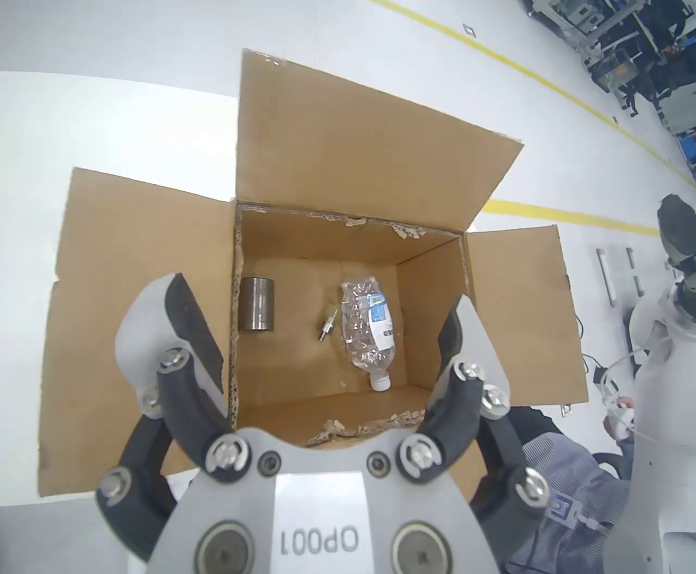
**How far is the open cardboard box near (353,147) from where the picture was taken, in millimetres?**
Approximately 239 mm

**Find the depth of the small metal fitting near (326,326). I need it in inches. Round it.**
Approximately 16 in

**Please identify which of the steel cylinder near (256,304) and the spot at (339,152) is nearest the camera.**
The spot at (339,152)

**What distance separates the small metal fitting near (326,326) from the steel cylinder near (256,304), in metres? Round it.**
Approximately 0.12 m

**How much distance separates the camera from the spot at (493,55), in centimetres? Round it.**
Approximately 213 cm

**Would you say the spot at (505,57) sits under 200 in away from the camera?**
Yes

